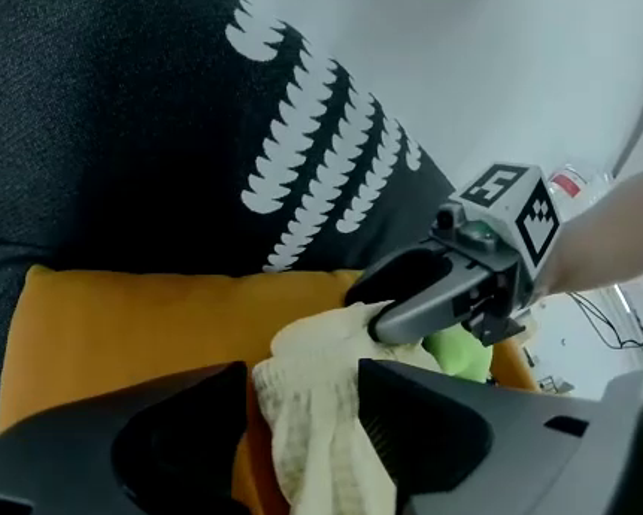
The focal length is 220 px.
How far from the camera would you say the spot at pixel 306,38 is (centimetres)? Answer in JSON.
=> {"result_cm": 16.4}
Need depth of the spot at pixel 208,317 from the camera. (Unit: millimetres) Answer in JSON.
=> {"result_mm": 144}
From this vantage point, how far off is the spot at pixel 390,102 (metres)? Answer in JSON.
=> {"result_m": 0.296}
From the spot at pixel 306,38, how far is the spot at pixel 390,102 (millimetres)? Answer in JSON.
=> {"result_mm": 179}
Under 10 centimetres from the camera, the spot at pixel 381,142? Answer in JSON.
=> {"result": false}
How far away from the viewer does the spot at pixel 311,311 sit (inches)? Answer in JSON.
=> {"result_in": 7.7}
